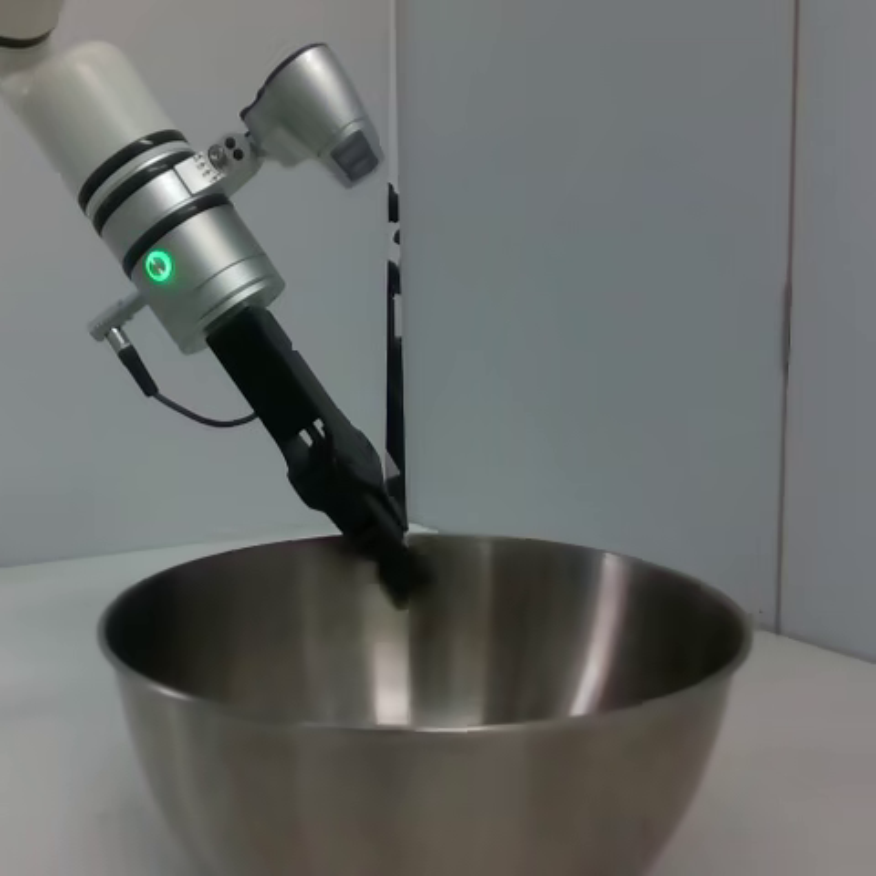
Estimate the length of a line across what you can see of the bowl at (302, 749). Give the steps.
Real size ≈ 17.0 cm
Edges: (123, 706), (723, 706)
Size in pixels = 723 − 123 = 600 px
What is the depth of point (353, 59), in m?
0.937
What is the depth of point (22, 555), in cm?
86.8
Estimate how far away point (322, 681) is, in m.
0.468
